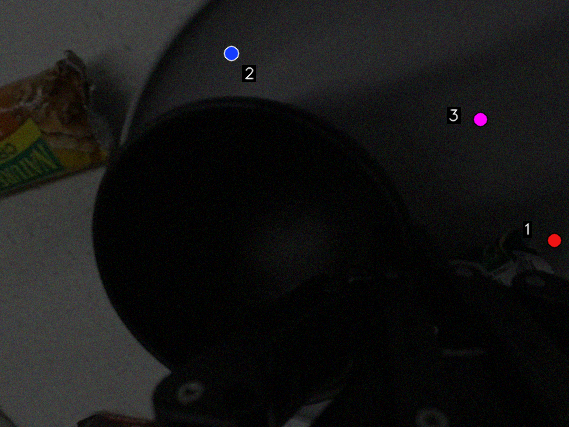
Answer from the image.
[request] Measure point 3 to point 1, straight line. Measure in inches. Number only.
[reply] 3.0
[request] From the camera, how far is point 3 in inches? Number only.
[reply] 7.5
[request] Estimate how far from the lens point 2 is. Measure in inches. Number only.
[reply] 7.4
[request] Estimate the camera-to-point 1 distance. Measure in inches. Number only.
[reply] 8.3
